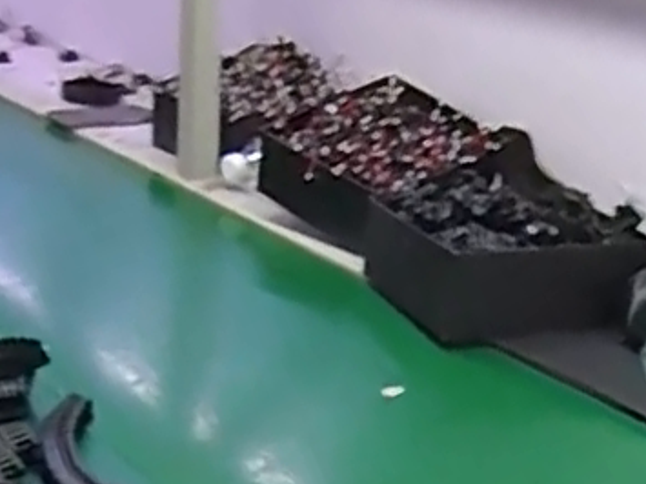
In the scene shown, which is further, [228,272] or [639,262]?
[228,272]

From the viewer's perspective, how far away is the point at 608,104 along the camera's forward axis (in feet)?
5.284

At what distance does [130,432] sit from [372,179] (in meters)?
0.391

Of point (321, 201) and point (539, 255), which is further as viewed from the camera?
point (321, 201)

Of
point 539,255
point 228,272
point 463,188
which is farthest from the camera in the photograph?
point 228,272

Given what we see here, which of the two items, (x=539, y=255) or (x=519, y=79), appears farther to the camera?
(x=519, y=79)

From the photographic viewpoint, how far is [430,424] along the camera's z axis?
101.4 centimetres

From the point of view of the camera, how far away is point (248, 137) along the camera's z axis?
1384 millimetres

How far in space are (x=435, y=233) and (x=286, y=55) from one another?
596 millimetres

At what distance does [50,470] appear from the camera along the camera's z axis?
722 millimetres

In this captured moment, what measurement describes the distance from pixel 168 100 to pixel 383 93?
396 millimetres

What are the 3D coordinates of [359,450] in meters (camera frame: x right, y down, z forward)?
(0.037, 0.210, 1.072)

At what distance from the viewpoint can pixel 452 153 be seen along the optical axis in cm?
126.8

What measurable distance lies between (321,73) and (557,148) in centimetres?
42.9

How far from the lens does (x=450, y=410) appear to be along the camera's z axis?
1000 mm

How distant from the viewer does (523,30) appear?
1.567 metres

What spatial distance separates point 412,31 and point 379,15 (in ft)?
0.186

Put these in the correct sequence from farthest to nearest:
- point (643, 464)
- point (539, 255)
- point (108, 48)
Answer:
point (108, 48) → point (539, 255) → point (643, 464)

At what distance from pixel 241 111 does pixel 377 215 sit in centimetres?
43.8

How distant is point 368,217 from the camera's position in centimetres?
112.0

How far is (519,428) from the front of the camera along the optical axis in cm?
95.7

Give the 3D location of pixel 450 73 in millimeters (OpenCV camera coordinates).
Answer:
(201, -265, 1698)

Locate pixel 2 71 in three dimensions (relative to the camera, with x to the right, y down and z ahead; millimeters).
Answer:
(-593, -315, 2001)
